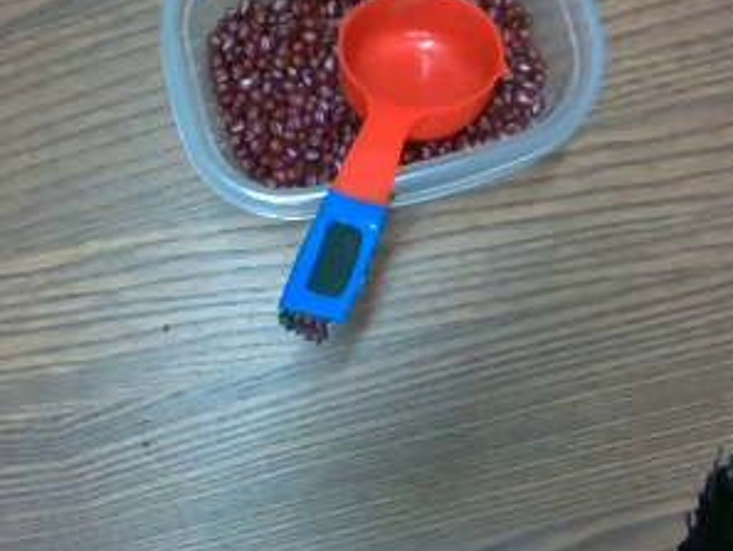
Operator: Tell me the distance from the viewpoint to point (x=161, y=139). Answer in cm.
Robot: 36 centimetres
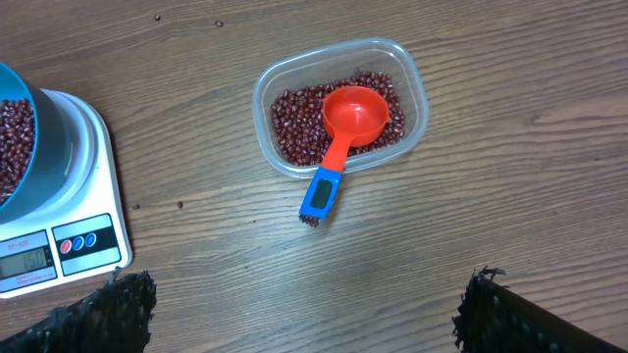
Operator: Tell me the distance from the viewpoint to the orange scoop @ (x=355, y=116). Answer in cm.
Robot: 33 centimetres
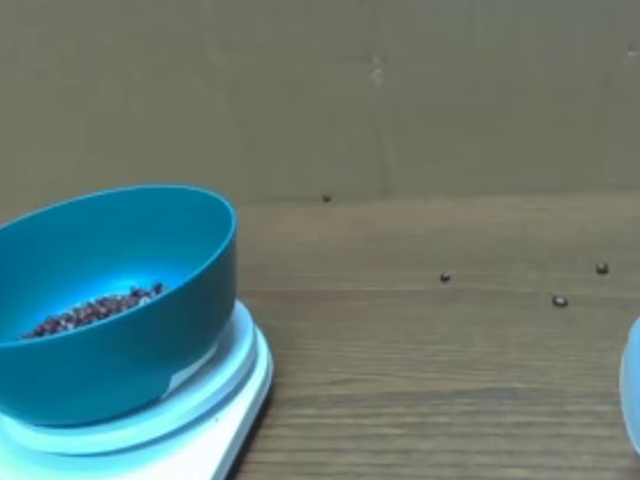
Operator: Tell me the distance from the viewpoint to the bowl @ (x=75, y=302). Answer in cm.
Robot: 47 centimetres
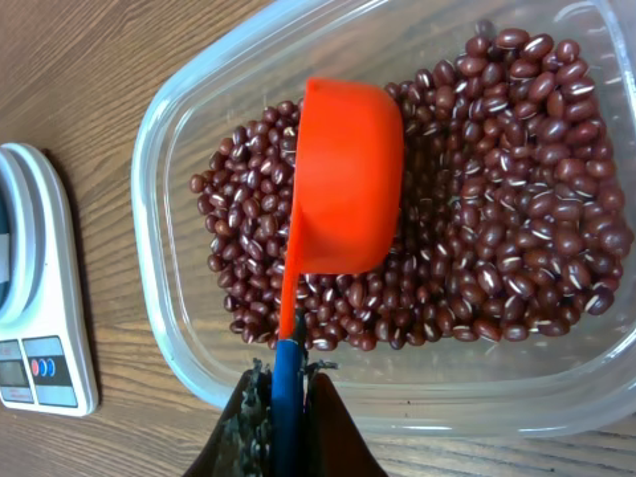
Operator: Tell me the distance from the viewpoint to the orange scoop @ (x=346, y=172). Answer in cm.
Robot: 11 centimetres
